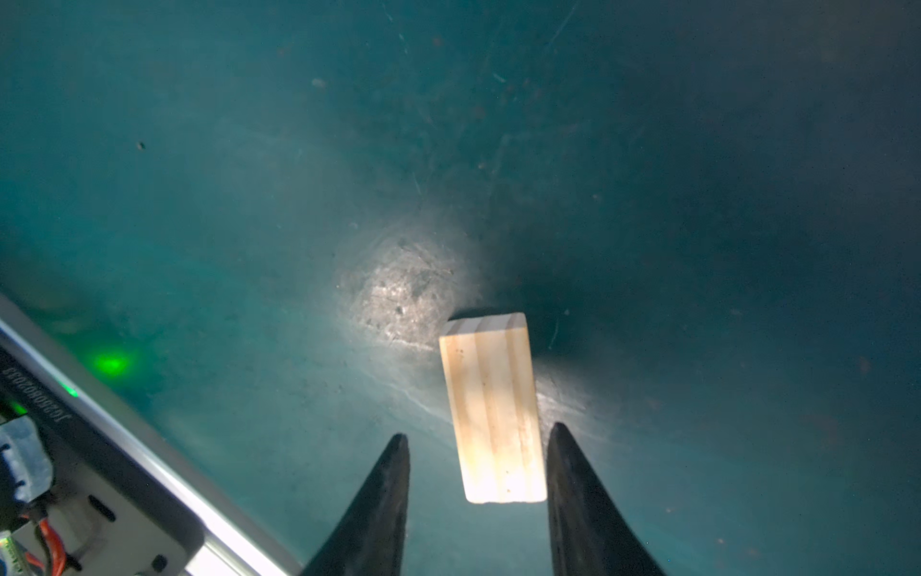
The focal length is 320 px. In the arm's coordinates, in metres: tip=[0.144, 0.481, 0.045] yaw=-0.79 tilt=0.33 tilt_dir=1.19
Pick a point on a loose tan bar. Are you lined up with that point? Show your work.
Loose tan bar: pixel (490, 403)
Going straight down, the gripper lands at: (464, 416)
Offset right in the picture ≈ 0.008 m
Offset up in the picture ≈ 0.004 m
Picture right, in the arm's axes = (cos(yaw), sin(yaw)) = (cos(-0.79), sin(-0.79)) = (0.704, -0.710)
Picture up, in the arm's axes = (-sin(yaw), cos(yaw)) = (0.710, 0.704)
Move = offset right · picture right + offset up · picture up = 0.008 · (0.704, -0.710) + 0.004 · (0.710, 0.704) = (0.008, -0.003) m
Target = tip + move = (0.144, 0.481) + (0.008, -0.003) = (0.152, 0.478) m
Distance to move = √(0.008² + (-0.003)²) = 0.009 m
Lined up (within 0.02 m)? 0.009 < 0.02, so yes
